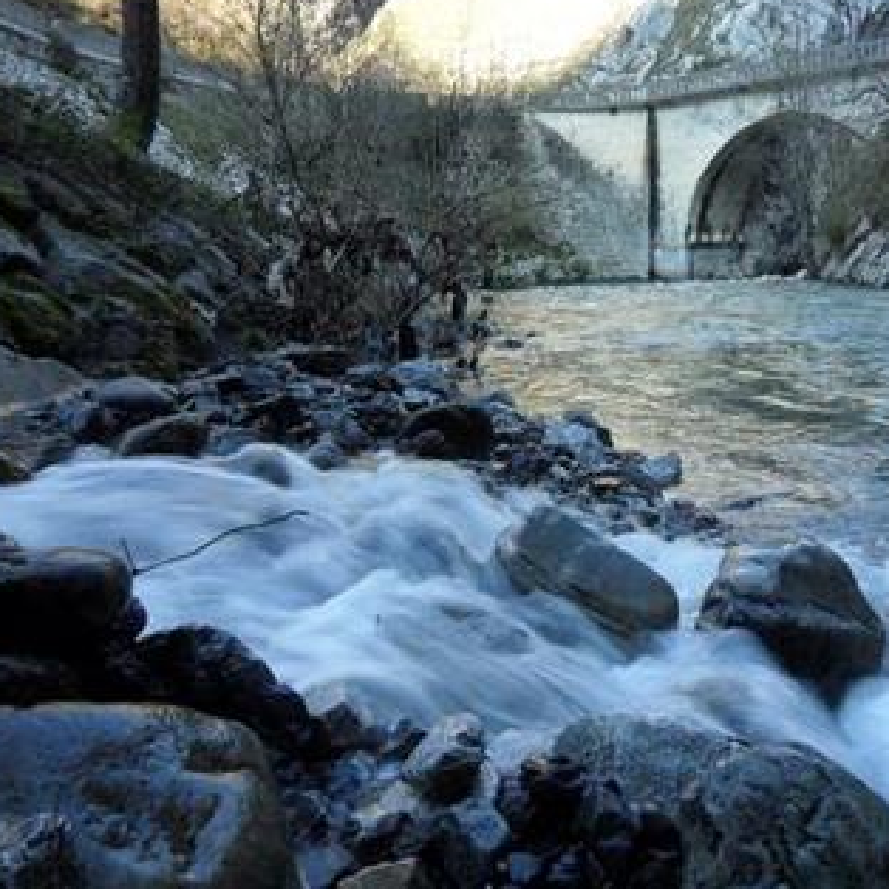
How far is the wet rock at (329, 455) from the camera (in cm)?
665.2
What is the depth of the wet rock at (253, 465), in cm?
599.2
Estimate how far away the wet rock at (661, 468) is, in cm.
793.0
